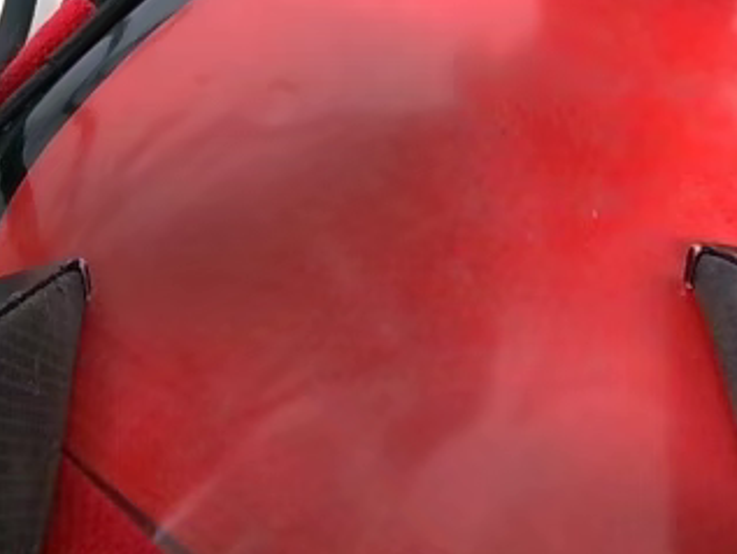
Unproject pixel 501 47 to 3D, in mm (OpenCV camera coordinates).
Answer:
(18, -31, 125)

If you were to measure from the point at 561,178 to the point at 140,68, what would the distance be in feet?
0.185

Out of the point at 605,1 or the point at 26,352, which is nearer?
the point at 26,352

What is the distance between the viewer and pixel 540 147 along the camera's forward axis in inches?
4.61

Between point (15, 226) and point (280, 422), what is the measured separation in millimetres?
40

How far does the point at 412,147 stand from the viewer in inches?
4.53

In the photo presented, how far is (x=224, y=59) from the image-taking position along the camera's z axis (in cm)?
12.1

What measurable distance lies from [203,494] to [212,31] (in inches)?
2.50

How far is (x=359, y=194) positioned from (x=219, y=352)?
0.026 m

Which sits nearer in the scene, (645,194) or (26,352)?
(26,352)

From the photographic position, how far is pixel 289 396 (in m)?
0.099

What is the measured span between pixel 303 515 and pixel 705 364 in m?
0.047

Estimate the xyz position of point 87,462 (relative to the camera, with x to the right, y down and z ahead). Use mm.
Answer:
(-29, 19, 94)

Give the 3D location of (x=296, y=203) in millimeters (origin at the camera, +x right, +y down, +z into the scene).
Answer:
(-9, -9, 110)

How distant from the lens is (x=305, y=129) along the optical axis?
116mm

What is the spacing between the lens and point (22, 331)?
7.9 centimetres

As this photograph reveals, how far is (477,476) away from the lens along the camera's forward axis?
9.6cm

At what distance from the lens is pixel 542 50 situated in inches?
4.91

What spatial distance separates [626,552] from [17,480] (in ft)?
0.191

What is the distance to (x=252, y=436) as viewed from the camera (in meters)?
0.096
